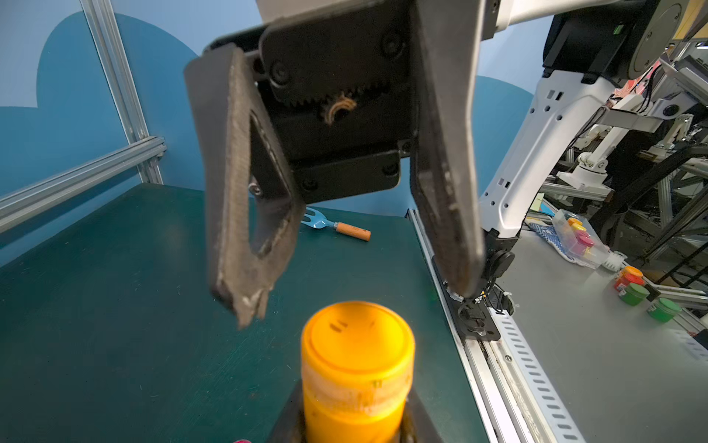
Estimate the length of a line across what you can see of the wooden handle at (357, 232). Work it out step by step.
Real size ≈ 8.0 cm
Edges: (336, 226), (370, 236)
Size in pixels = √((370 − 336)² + (236 − 226)²) = 35 px
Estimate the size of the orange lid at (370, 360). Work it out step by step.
Real size ≈ 2.9 cm
Edges: (301, 355), (412, 364)
Size in pixels = √((412 − 301)² + (364 − 355)²) = 111 px
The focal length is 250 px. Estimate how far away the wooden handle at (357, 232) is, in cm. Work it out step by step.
Depth = focal length × real size ÷ size in pixels = 250 × 8.0 ÷ 35 = 57.1 cm
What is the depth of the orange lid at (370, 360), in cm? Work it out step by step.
Depth = focal length × real size ÷ size in pixels = 250 × 2.9 ÷ 111 = 6.5 cm
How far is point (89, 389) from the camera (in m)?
0.268
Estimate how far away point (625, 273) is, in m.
0.573
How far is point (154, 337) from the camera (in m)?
0.323
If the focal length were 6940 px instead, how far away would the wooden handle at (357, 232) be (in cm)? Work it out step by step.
Depth = focal length × real size ÷ size in pixels = 6940 × 8.0 ÷ 35 = 1586.3 cm
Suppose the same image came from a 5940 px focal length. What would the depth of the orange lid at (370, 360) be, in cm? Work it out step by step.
Depth = focal length × real size ÷ size in pixels = 5940 × 2.9 ÷ 111 = 155.2 cm
